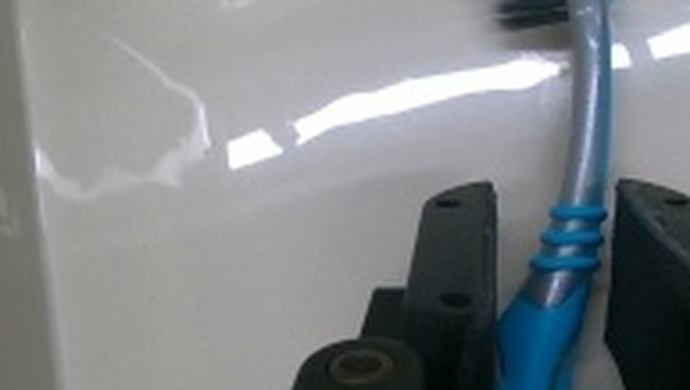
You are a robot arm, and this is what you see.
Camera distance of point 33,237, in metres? 0.133 metres.
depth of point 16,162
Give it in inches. 5.3 inches.
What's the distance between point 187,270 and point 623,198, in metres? 0.069 metres.
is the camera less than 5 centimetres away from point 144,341 No.
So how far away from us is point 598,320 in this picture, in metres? 0.100 metres.
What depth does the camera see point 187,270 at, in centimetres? 12.7 centimetres.
